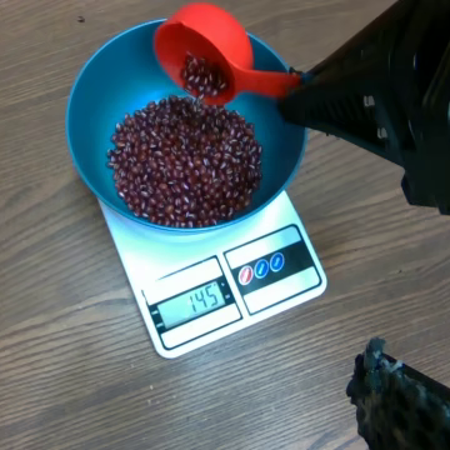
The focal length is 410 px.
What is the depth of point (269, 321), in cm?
34.1
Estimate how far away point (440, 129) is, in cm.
14.0
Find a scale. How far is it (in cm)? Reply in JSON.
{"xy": [219, 279], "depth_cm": 33.2}
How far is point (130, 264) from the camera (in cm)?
33.3
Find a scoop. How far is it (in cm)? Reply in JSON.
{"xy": [203, 33], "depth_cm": 22.7}
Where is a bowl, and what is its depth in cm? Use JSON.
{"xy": [121, 79], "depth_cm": 32.3}
